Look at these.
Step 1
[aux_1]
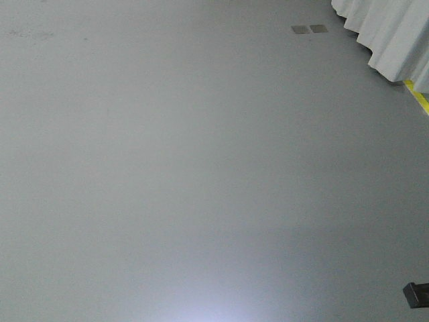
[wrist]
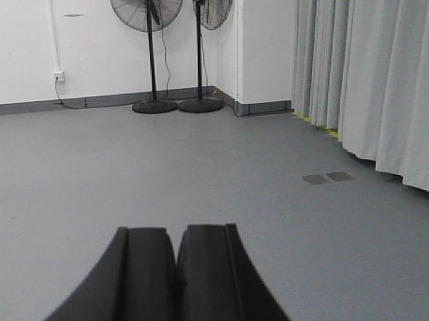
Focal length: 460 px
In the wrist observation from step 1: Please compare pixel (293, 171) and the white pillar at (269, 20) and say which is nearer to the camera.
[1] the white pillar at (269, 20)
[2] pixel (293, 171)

2

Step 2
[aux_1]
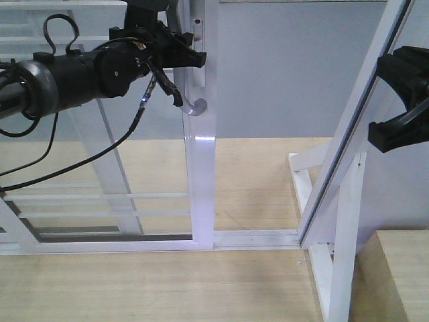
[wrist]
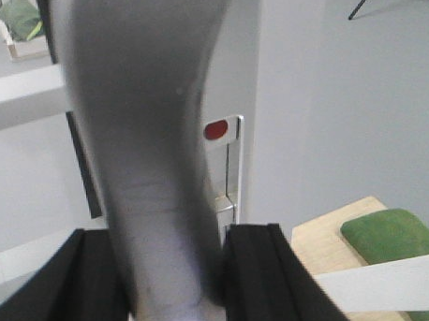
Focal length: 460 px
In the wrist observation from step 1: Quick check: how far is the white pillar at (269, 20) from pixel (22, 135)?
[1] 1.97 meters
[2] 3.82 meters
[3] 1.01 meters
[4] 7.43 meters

1

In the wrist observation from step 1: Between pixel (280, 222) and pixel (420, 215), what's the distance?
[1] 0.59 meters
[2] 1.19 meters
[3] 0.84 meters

1

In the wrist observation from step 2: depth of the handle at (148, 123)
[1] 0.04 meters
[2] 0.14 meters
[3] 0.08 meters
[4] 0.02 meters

3

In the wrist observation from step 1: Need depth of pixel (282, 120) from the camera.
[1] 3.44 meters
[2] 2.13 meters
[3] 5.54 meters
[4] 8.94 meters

1

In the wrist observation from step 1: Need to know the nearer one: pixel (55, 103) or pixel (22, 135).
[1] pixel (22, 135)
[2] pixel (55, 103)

1

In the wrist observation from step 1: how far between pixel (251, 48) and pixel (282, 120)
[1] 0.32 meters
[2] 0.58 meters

2

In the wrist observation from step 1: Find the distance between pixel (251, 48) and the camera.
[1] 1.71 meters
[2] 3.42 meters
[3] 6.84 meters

2

